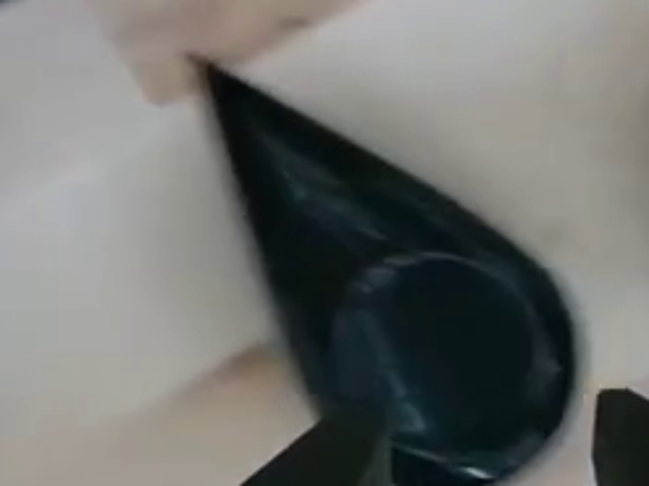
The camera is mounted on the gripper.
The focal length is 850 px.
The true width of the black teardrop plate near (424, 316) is 0.037 m.
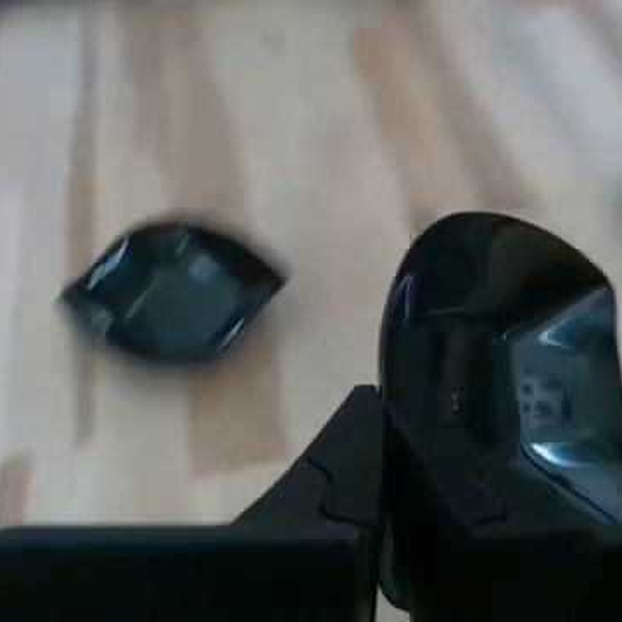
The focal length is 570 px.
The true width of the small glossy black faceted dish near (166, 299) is 0.074 m.
